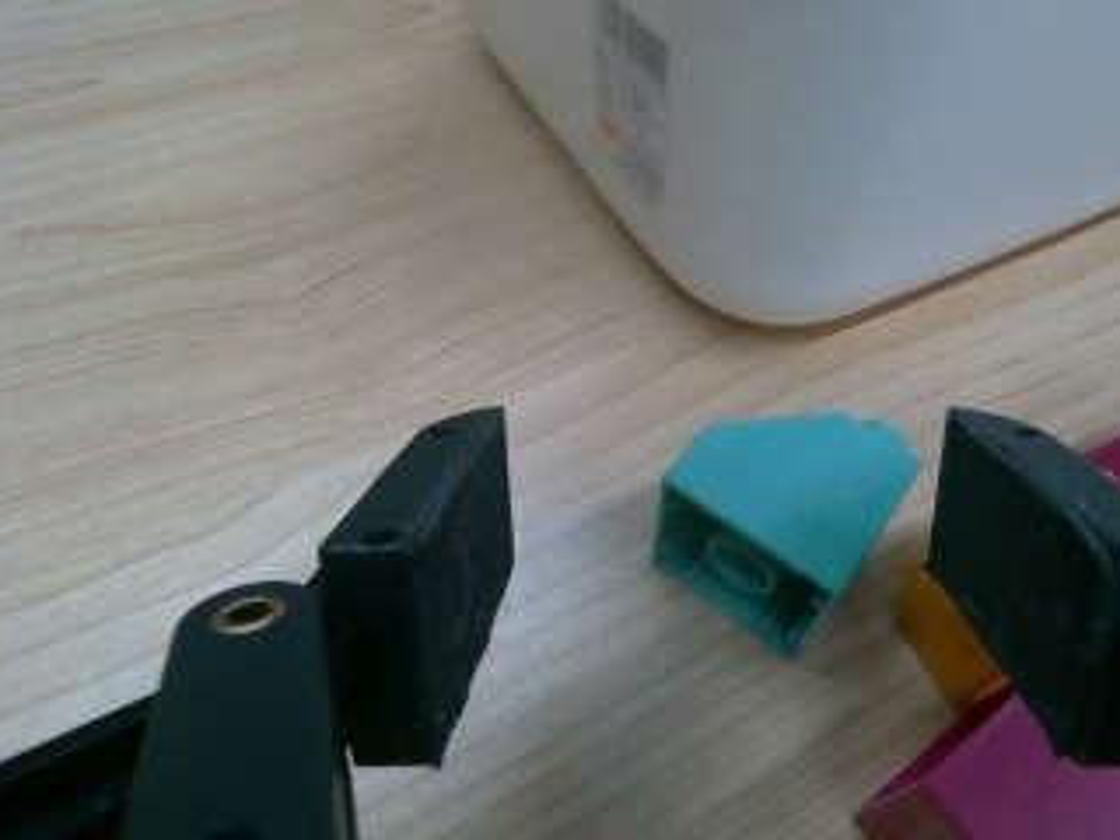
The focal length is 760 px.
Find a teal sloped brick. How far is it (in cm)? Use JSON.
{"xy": [785, 512], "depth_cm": 11.4}
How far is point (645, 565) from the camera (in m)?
0.14
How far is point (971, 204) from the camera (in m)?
0.15
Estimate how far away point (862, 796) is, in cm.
12.2
